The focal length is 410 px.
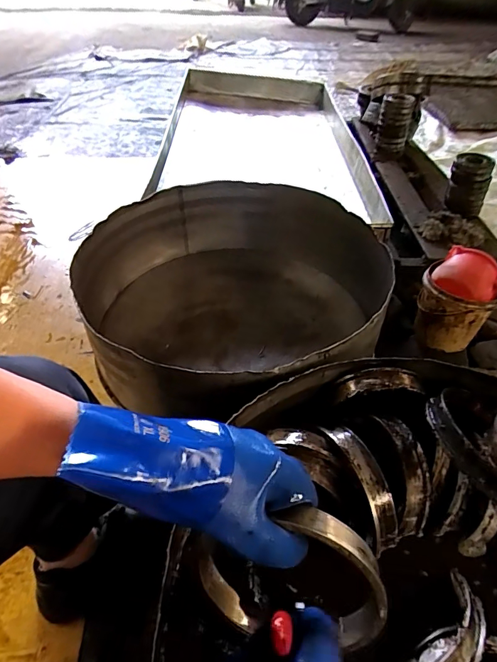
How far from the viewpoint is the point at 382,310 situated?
63.3 centimetres

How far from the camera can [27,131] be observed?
224.7cm

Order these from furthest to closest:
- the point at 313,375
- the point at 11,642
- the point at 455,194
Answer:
the point at 455,194 > the point at 11,642 > the point at 313,375

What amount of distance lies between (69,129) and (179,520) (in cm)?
244.4

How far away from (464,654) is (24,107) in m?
2.952

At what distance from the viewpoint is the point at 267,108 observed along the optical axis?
2.026 meters

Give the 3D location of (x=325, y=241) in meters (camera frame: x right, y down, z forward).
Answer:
(0.181, -0.210, 0.954)

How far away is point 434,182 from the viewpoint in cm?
136.2

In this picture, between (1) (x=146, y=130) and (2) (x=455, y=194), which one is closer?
(2) (x=455, y=194)

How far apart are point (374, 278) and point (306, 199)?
23.9 cm

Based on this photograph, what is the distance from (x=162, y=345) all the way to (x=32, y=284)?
68.7 centimetres

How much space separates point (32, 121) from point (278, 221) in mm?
2067

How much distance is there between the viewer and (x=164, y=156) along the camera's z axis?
1637 mm

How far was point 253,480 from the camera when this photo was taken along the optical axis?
323 millimetres

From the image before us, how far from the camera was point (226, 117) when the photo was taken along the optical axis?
2.053 metres

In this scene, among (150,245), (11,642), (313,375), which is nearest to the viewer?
(313,375)

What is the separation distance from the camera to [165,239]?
1021 mm

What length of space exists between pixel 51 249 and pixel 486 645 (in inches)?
61.68

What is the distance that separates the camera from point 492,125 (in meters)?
2.001

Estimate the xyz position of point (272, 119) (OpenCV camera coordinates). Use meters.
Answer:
(0.119, -1.047, 2.021)

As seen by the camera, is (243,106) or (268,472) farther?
(243,106)

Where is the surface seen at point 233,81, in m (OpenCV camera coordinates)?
(-0.071, -1.203, 1.971)

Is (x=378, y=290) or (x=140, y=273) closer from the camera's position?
(x=378, y=290)
